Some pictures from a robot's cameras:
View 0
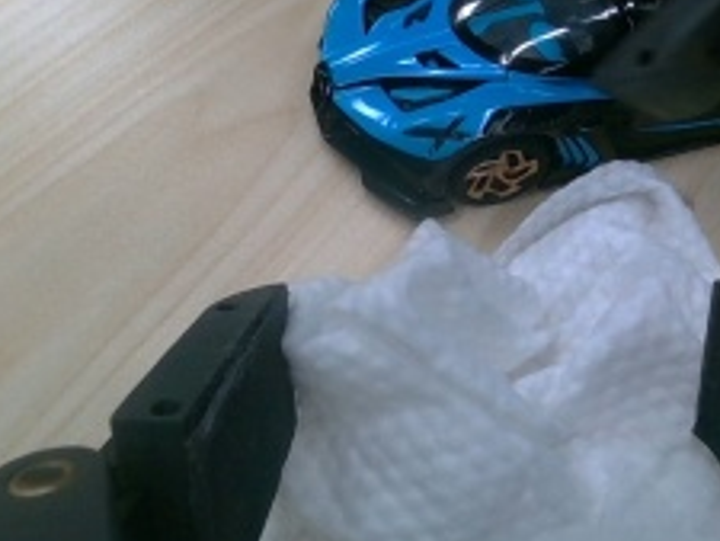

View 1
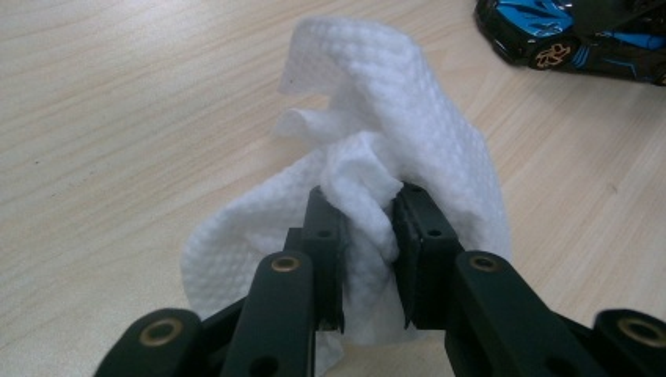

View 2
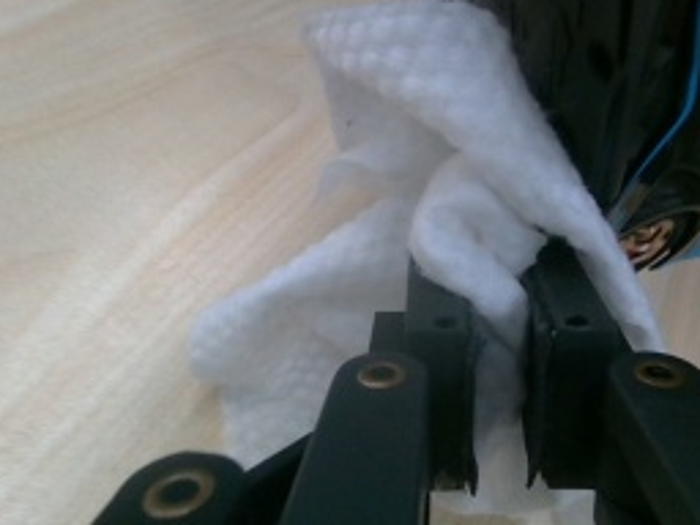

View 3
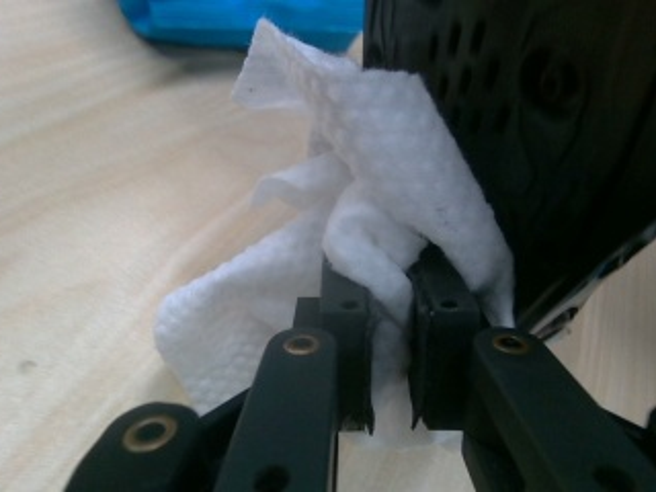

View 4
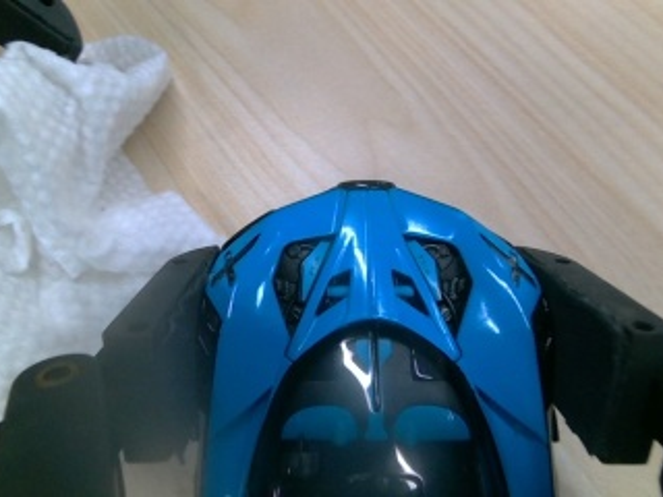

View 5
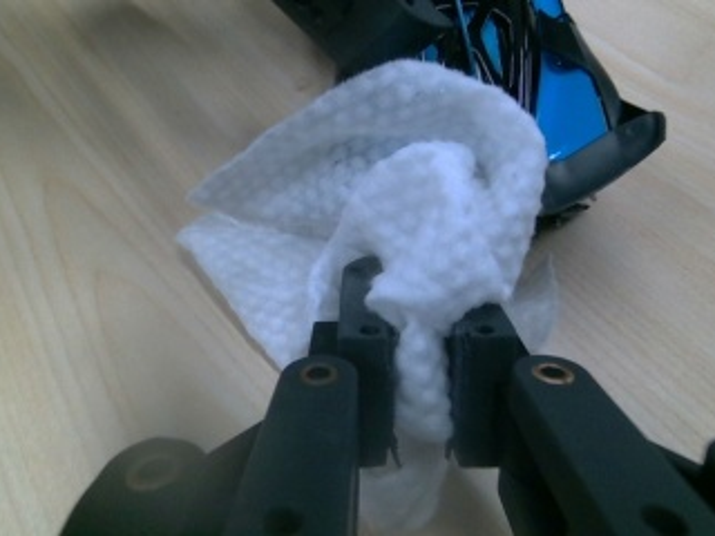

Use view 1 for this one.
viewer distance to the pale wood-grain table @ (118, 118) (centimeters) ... 12.9
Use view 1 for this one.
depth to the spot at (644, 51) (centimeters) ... 18.6
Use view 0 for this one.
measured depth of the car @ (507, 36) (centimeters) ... 14.7
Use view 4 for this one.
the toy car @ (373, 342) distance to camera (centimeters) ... 7.1
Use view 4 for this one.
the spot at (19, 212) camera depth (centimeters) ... 11.1
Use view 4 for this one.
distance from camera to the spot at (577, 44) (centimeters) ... 14.7
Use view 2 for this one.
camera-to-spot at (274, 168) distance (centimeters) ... 15.8
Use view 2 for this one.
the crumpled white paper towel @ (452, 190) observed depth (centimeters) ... 8.8
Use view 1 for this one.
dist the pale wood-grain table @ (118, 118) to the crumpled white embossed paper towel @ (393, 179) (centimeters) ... 10.8
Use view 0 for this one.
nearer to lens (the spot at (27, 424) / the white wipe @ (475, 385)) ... white wipe @ (475, 385)
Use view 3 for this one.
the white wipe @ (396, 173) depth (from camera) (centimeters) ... 8.4
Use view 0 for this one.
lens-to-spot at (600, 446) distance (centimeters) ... 9.2
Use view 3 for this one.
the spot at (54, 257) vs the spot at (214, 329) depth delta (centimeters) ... 2.2
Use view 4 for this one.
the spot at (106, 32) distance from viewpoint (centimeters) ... 16.0
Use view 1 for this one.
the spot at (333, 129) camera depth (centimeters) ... 10.1
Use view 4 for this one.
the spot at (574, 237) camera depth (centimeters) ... 12.6
